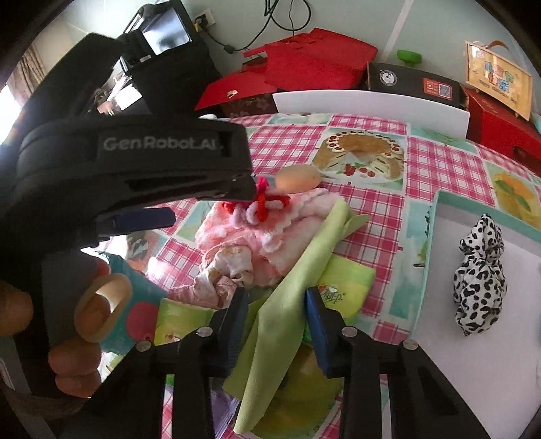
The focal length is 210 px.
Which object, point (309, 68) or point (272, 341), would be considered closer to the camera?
point (272, 341)

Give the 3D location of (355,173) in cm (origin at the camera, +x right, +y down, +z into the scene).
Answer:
(9.0, -7.3, 21.2)

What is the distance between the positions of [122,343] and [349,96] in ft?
1.539

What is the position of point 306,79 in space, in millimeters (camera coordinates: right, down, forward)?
(65, -318, 323)

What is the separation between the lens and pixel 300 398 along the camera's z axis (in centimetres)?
11.0

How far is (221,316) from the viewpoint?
0.299ft

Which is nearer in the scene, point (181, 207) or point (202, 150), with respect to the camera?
point (202, 150)

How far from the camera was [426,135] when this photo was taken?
212mm

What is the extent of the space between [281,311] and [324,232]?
0.066m

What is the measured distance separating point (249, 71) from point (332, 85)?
30.8 cm

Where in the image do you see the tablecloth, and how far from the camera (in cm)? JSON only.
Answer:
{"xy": [439, 162], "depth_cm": 18.4}

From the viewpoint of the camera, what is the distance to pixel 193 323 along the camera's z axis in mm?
122

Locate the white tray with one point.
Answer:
(436,216)

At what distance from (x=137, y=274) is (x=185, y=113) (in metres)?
0.641

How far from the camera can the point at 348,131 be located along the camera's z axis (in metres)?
0.259

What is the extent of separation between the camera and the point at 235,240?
0.537ft

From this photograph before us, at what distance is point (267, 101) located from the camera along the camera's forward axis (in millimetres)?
523

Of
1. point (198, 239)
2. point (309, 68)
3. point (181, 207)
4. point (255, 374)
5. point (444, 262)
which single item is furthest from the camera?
point (309, 68)

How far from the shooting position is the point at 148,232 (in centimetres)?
26.4
